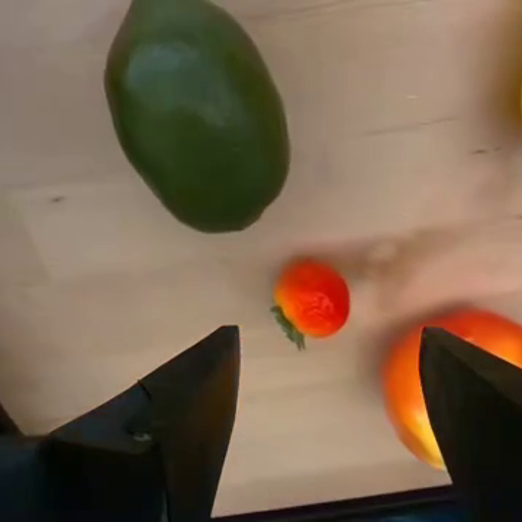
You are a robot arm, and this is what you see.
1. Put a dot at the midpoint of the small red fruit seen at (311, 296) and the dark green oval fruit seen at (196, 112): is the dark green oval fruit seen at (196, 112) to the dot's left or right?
left
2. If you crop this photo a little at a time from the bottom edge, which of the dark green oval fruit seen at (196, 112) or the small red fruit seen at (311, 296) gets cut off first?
the small red fruit
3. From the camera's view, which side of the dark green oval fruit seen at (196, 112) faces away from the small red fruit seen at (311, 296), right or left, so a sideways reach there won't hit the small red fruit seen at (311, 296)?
left
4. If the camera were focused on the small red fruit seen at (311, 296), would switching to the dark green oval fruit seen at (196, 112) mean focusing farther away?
no
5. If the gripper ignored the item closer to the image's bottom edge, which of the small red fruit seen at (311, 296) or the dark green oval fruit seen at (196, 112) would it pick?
the dark green oval fruit
